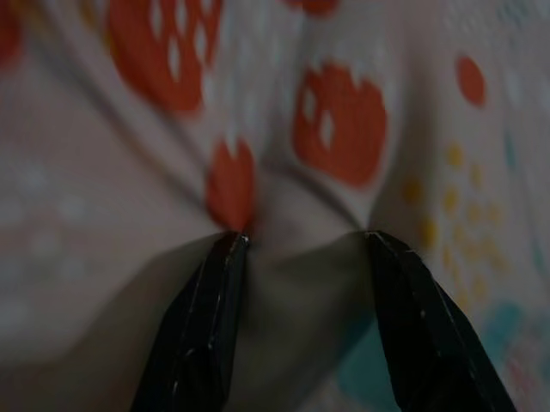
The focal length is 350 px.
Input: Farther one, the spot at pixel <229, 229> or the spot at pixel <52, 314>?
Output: The spot at pixel <229, 229>
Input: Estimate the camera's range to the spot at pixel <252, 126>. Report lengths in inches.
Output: 4.1 inches
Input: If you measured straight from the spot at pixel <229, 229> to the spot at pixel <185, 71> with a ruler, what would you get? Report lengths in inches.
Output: 1.7 inches
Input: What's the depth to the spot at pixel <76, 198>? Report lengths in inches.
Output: 3.1 inches
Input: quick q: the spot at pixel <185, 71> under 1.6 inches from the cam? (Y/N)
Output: N
